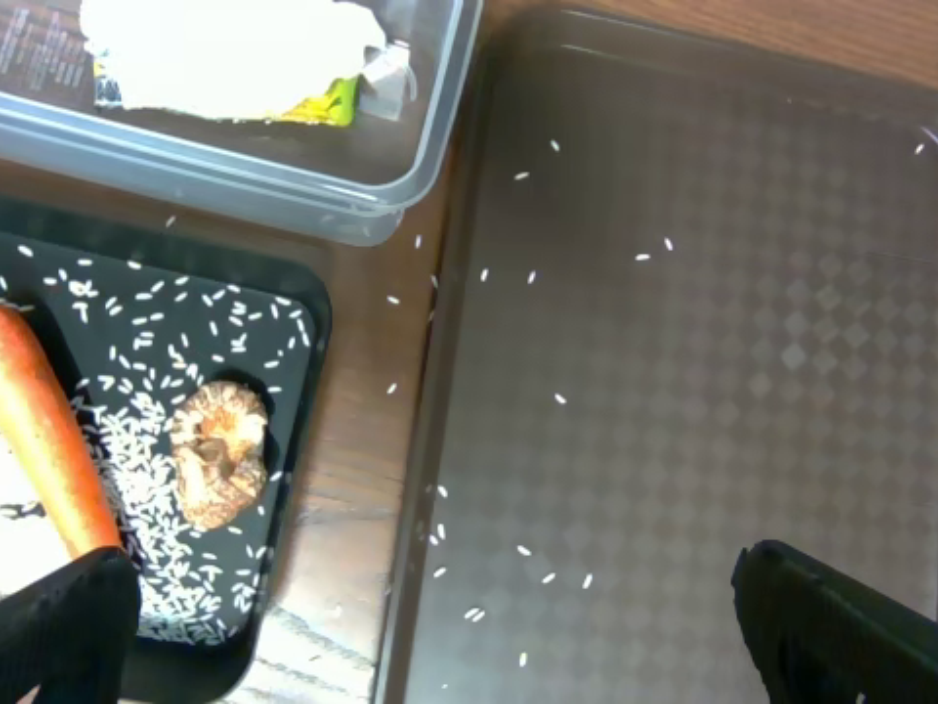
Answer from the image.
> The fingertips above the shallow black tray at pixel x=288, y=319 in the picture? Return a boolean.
False.
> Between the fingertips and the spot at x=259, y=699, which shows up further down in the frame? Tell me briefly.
The spot at x=259, y=699 is further down in the frame.
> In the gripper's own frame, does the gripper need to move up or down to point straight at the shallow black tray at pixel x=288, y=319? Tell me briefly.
It's down in the gripper's frame.
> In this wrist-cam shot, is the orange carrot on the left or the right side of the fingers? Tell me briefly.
The orange carrot? left.
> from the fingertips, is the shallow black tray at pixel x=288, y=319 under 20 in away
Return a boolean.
true
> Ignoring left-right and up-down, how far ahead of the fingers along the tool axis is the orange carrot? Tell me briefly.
Estimated 6.1 in.
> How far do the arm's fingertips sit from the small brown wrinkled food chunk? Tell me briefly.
The gap is 8.2 in.
